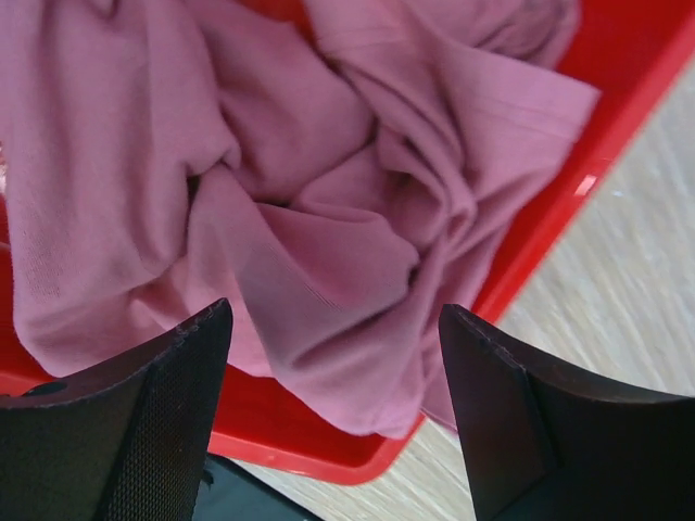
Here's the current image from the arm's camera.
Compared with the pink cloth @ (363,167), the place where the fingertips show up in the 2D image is lower.
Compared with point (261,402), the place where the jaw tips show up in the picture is higher.
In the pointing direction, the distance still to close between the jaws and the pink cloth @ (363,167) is 7 centimeters.
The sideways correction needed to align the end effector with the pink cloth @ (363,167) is 1 centimeter right.
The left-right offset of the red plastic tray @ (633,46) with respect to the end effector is 12 centimeters right.
